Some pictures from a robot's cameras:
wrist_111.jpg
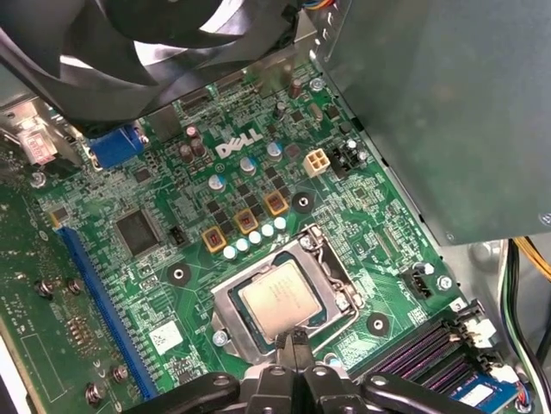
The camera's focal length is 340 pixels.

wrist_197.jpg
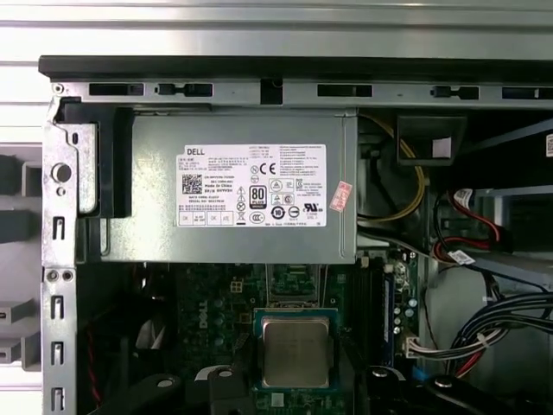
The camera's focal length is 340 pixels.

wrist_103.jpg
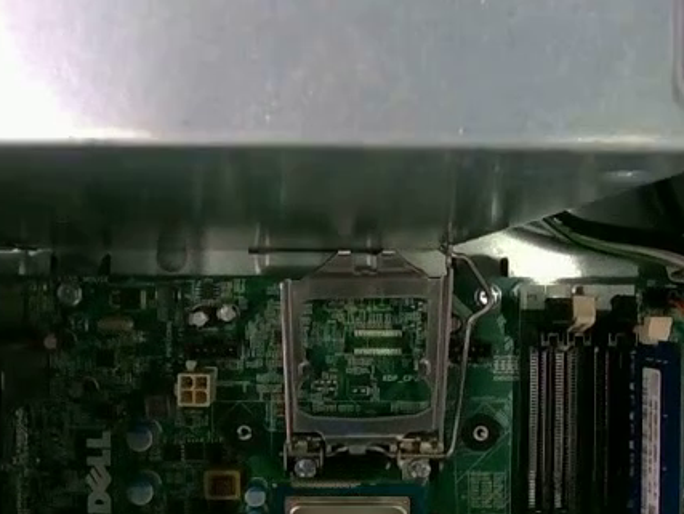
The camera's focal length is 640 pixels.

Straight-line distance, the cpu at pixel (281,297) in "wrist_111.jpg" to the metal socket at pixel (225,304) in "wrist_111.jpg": 2.8 cm.
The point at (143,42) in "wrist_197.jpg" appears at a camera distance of 33.3 cm.
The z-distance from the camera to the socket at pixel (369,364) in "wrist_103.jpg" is 20.2 cm.
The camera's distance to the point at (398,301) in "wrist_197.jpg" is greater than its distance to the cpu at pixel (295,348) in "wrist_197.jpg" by 16.1 cm.
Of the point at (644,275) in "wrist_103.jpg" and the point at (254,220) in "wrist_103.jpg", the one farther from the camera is the point at (644,275) in "wrist_103.jpg".
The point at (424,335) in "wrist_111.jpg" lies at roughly 17.5 cm from the camera.
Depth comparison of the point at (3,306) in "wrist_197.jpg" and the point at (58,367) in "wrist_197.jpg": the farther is the point at (3,306) in "wrist_197.jpg".
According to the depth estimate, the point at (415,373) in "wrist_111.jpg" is 17.2 cm from the camera.
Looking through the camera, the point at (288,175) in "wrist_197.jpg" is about 17.7 cm away.
